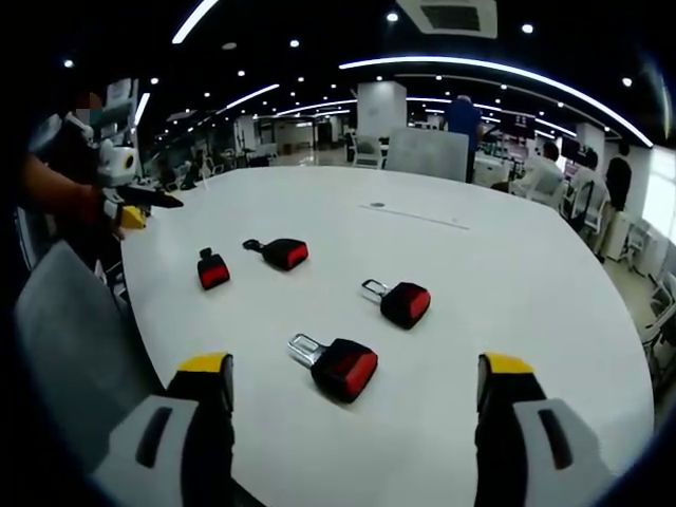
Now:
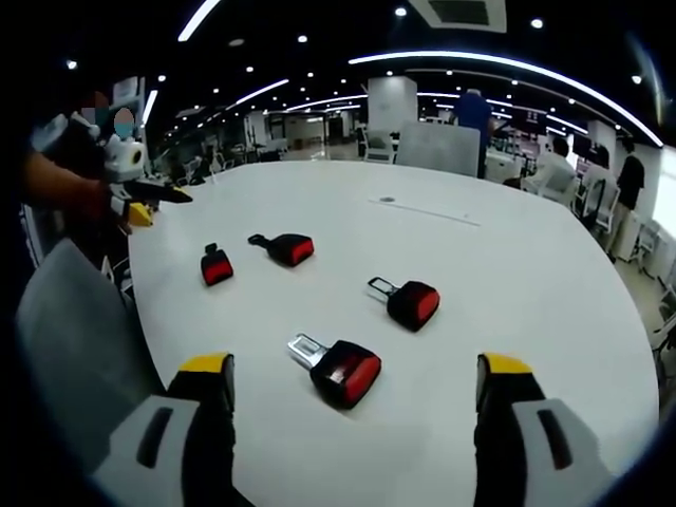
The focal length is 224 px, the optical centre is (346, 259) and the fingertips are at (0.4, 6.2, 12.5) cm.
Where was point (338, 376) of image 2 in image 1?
[337, 372]
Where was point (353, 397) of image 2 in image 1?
[353, 391]
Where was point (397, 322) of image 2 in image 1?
[391, 321]
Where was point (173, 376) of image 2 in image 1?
[172, 376]
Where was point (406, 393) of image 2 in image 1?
[402, 387]
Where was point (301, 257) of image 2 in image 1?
[296, 261]
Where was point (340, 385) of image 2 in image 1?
[340, 380]
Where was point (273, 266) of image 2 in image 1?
[268, 270]
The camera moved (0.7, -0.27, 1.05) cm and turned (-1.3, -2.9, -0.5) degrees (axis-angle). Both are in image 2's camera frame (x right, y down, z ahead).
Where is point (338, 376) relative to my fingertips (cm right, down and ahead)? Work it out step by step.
In image 1: (337, 372)
Lens distortion: too large to triangulate
Depth ≈ 15.3 cm
Right of the camera ≈ -0.6 cm
Down from the camera ≈ 8.9 cm
Offset = (right, down, depth) - fingertips = (-0.6, 8.9, 15.3) - (0.4, 6.2, 12.5) = (-1.0, 2.7, 2.8) cm
If I closed now, would that point be between the fingertips? no
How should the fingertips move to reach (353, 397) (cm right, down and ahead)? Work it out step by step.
In image 1: (353, 391)
Lens distortion: too large to triangulate
Depth ≈ 14.6 cm
Right of the camera ≈ 0.5 cm
Down from the camera ≈ 10.4 cm
Offset = (right, down, depth) - fingertips = (0.5, 10.4, 14.6) - (0.4, 6.2, 12.5) = (0.1, 4.2, 2.1) cm
If I closed now, would that point be between the fingertips? no
